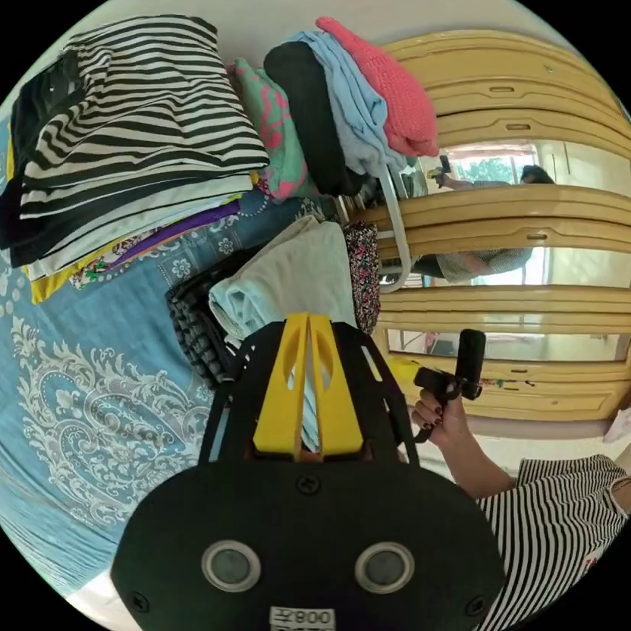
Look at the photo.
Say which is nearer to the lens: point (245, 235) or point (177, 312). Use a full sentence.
Of point (245, 235) and point (177, 312), the lower depth value goes to point (177, 312).
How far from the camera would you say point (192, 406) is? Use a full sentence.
Relative to the camera, point (192, 406) sits at a depth of 446 mm.
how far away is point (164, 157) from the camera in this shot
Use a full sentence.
The camera sees point (164, 157) at a depth of 155 mm.
